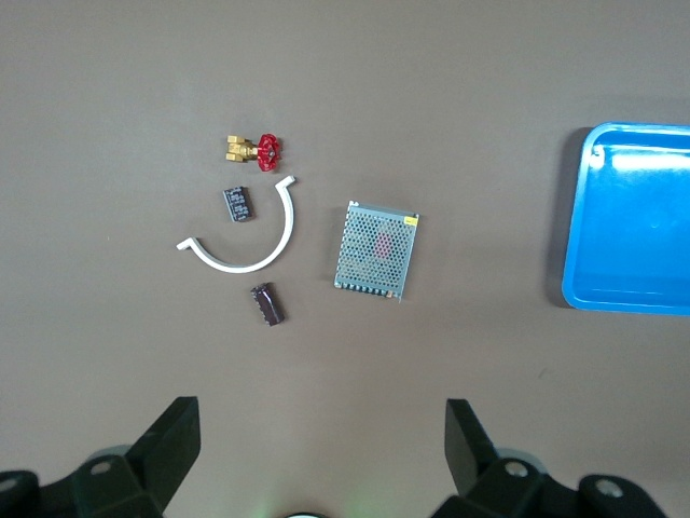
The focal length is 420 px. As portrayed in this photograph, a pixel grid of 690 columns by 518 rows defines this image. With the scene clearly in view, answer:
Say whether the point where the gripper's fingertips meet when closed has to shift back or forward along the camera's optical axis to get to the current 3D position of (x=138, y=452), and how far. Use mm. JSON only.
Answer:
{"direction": "back", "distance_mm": 49}

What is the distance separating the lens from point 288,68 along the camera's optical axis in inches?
23.09

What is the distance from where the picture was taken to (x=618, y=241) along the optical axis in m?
0.62

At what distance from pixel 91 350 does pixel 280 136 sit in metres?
0.46

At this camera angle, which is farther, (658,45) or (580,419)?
(580,419)

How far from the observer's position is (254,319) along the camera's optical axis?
0.65 m

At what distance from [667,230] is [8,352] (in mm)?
1042

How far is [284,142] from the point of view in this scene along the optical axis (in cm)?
60.4

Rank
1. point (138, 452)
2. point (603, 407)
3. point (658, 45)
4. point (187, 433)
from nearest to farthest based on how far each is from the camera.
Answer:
point (138, 452) → point (187, 433) → point (658, 45) → point (603, 407)

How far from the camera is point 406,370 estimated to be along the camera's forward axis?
66.1cm

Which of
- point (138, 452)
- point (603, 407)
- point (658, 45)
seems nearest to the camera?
point (138, 452)

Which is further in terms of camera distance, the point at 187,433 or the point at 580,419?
the point at 580,419

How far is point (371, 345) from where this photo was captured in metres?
0.66

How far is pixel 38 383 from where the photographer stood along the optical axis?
67.7 centimetres

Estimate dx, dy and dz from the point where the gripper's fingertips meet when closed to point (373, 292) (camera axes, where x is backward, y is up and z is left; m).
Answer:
(-0.447, 0.019, -0.047)

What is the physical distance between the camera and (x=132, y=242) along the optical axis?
0.64m

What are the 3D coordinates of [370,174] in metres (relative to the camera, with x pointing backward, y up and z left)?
(-0.610, 0.130, -0.032)

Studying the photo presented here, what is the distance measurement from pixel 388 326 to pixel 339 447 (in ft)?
0.73

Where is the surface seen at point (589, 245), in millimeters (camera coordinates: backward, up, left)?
(-620, 27, -360)

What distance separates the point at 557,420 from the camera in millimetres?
671

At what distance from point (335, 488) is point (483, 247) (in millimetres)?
466

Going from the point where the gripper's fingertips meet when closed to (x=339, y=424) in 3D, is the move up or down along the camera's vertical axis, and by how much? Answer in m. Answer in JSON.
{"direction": "down", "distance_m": 0.200}

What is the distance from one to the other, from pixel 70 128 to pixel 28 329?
32.5cm

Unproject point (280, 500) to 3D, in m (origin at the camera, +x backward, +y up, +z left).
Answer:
(-0.706, -0.403, 0.115)

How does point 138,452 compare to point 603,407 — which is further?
point 603,407

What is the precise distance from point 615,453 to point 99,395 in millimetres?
851

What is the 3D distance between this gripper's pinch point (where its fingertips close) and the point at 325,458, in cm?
58.8
